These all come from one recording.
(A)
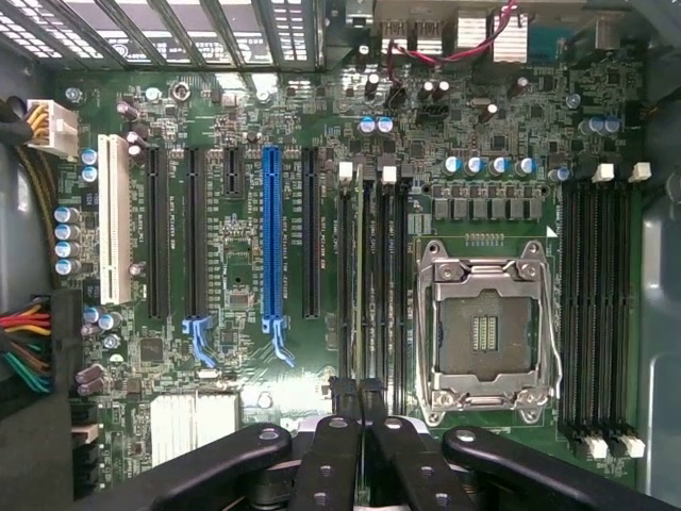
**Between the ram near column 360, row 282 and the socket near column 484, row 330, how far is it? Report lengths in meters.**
Roughly 0.074m.

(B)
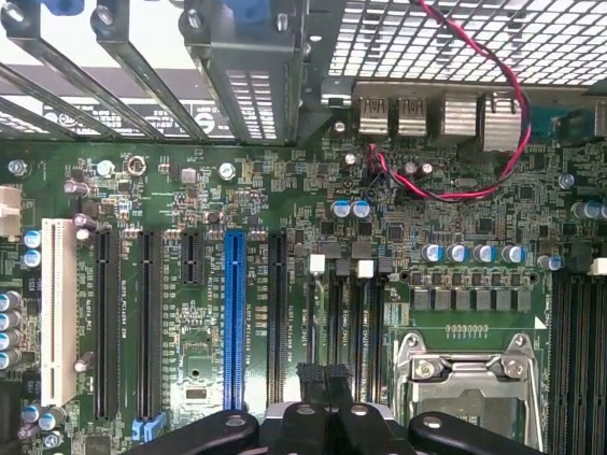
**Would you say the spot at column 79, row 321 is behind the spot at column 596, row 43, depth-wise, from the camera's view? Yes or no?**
Yes.

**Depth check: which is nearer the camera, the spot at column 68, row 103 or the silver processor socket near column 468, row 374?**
The spot at column 68, row 103.

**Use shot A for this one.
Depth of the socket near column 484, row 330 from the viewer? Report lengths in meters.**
Roughly 0.230m.

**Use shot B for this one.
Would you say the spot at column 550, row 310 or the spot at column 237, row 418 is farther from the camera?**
The spot at column 550, row 310.

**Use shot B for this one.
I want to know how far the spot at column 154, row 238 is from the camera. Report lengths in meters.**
Roughly 0.204m.

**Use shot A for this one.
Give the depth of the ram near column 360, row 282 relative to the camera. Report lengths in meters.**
Roughly 0.223m.

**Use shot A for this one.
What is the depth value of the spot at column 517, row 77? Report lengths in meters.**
Roughly 0.228m.

